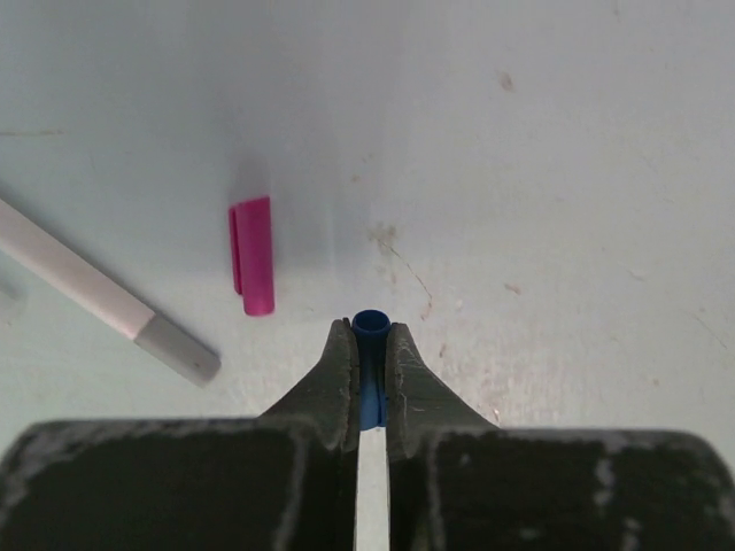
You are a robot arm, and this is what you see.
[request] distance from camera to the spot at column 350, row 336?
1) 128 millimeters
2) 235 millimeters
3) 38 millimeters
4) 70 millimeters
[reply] 1
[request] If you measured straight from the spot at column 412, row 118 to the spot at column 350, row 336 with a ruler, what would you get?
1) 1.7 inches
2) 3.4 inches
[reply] 2
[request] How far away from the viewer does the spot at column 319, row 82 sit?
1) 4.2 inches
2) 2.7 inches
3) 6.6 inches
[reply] 3
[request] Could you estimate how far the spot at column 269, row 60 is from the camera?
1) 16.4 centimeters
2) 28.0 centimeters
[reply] 1
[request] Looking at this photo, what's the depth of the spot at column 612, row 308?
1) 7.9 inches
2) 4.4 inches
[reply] 1
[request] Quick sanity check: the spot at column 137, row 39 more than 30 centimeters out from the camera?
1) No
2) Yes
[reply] 1
